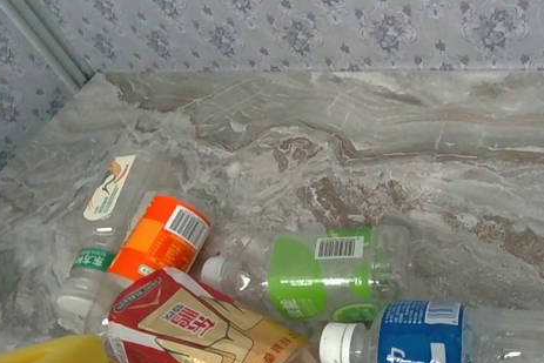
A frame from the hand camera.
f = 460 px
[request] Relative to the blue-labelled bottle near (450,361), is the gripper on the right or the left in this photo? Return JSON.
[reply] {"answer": "left"}
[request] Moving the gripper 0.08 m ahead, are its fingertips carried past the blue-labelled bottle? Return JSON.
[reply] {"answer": false}
